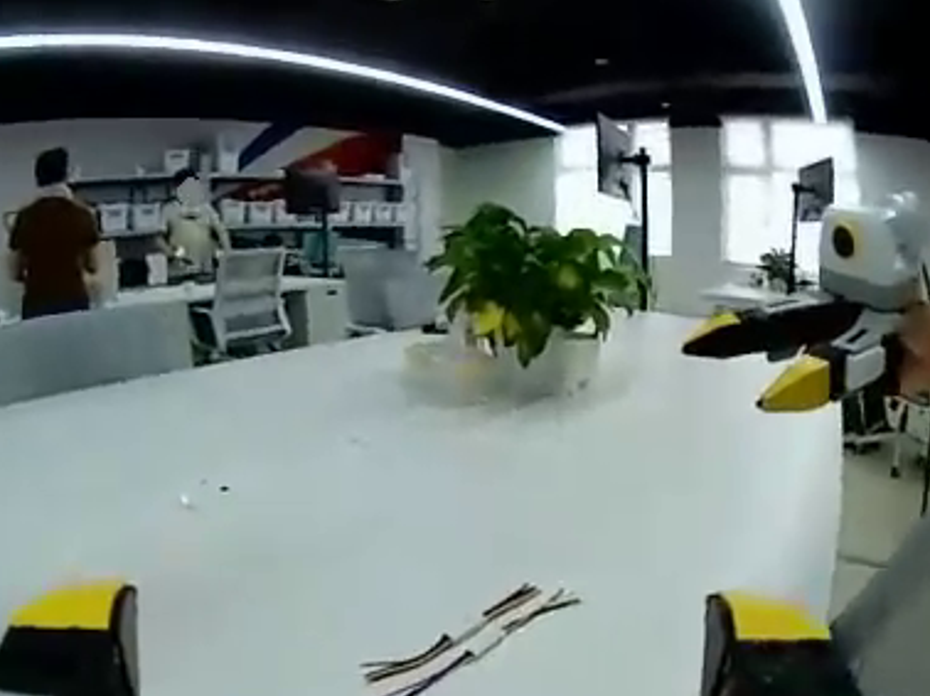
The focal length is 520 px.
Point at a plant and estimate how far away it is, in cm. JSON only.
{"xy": [525, 284], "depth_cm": 83.0}
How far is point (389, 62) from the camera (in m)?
4.499
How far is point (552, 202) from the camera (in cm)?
615.8
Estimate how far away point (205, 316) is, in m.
2.949
